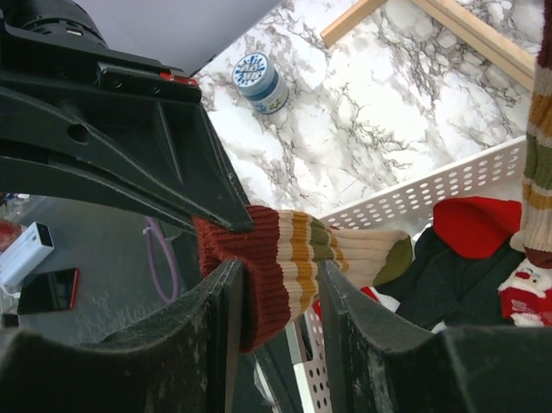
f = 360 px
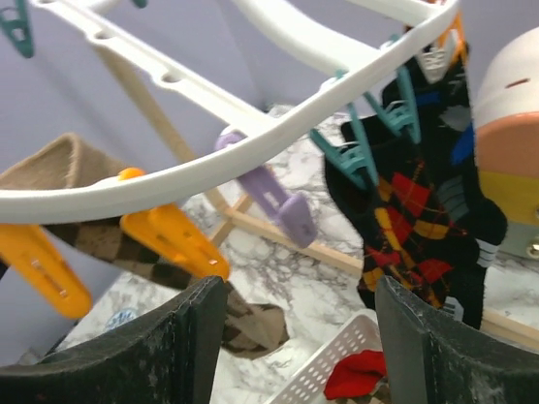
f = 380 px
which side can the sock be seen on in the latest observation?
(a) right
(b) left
(a)
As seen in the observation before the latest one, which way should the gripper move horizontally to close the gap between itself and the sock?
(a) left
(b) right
(b)
